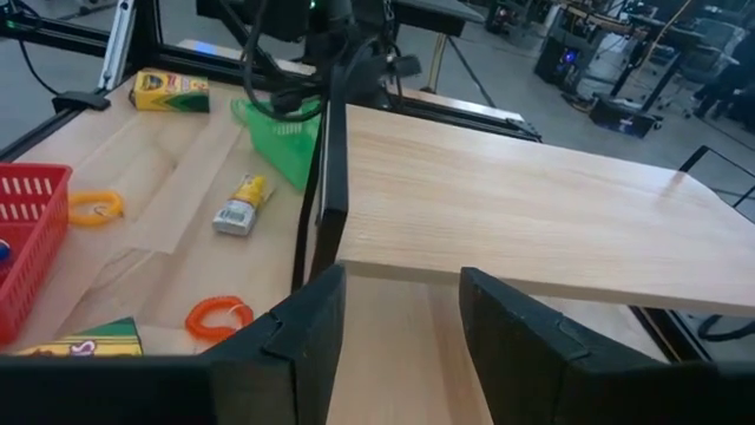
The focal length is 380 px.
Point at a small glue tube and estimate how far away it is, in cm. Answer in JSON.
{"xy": [234, 218], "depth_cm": 38.3}
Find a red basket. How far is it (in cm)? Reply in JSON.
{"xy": [32, 182], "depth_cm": 32.5}
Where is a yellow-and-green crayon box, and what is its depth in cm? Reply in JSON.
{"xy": [166, 90], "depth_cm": 53.7}
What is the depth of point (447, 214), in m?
0.24
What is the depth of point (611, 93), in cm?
379.8
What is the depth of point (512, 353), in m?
0.07
